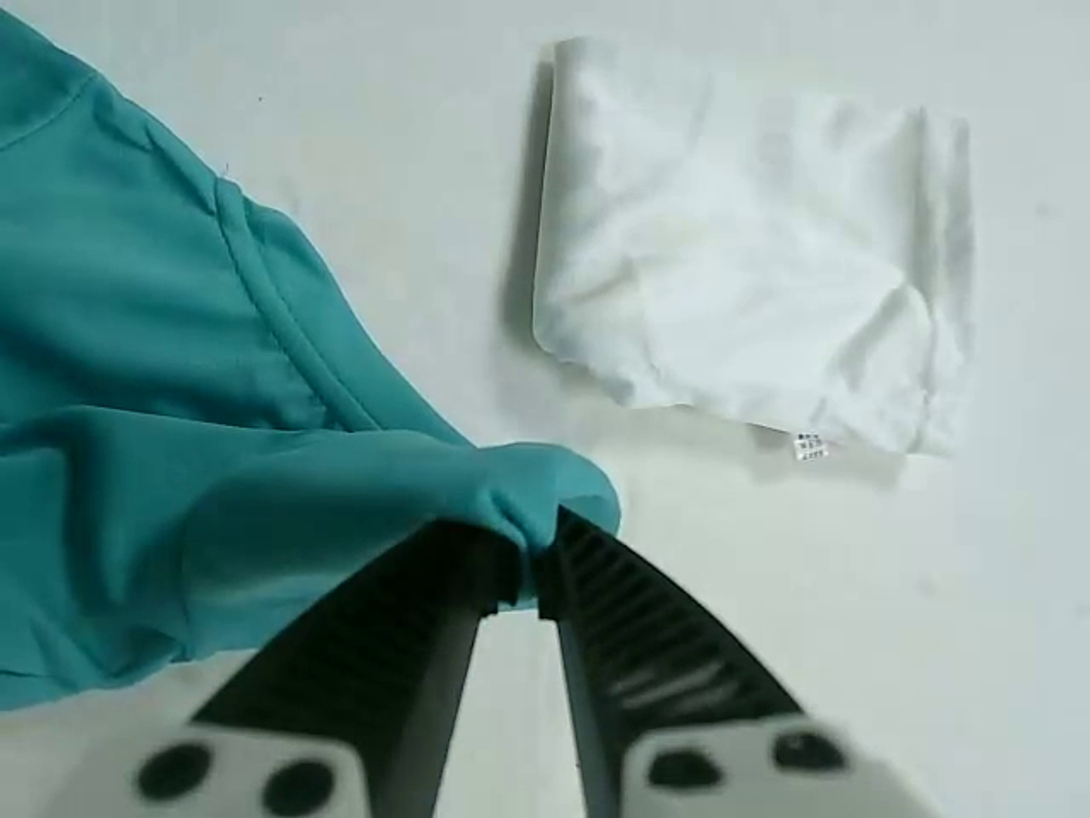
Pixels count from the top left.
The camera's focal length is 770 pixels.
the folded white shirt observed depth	25.2 cm
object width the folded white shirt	15.5 cm
